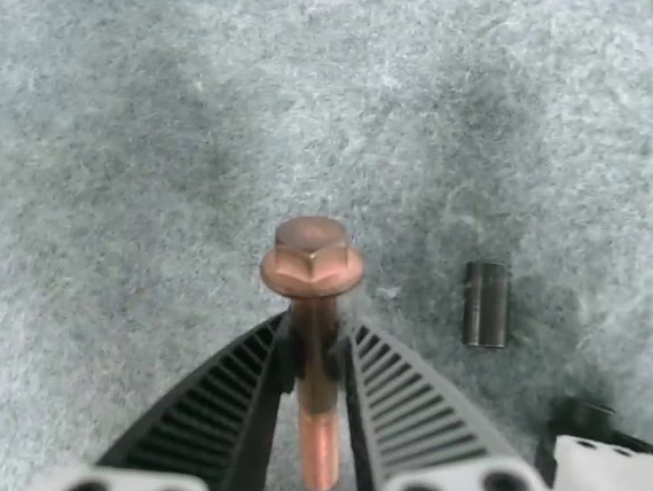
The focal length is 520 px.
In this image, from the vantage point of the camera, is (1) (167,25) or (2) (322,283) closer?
(2) (322,283)

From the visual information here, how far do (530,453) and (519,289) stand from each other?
0.06 metres

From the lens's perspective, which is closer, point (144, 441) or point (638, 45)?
point (144, 441)

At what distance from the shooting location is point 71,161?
0.796ft

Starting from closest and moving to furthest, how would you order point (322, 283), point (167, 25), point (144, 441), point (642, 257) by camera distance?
1. point (144, 441)
2. point (322, 283)
3. point (642, 257)
4. point (167, 25)

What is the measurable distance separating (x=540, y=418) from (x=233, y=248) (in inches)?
5.69

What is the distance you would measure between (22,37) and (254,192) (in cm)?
14.2

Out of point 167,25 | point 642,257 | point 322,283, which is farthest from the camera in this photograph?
point 167,25

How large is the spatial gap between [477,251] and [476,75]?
76 millimetres

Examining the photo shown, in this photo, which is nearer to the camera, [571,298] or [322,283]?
[322,283]

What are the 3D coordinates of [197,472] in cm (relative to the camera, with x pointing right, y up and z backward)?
(-2.1, -3.6, -8.2)

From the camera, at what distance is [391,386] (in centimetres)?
10.2

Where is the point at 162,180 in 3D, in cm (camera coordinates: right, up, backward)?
(-7.6, 3.0, -23.8)

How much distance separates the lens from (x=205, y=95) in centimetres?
24.0

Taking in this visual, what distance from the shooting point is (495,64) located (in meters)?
0.22

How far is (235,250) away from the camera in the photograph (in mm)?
229

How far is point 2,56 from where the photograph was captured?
252mm

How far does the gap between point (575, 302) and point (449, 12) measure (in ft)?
0.44

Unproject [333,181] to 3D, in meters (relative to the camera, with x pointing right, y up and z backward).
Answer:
(0.003, 0.028, -0.227)

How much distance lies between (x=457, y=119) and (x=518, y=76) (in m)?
0.03

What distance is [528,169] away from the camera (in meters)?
0.22

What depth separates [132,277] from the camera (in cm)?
23.3

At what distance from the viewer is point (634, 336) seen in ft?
0.67
